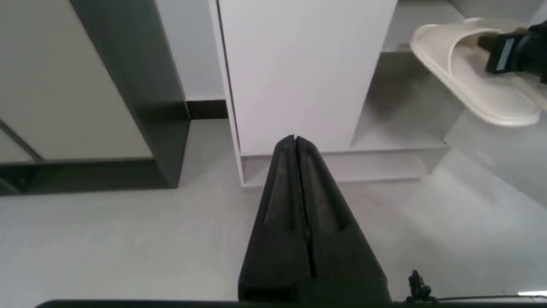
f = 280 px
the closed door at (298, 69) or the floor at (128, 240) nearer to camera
Looks like the closed door.
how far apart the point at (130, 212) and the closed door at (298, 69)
479 mm
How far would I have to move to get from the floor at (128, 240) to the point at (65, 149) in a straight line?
Straight line: 217 mm.
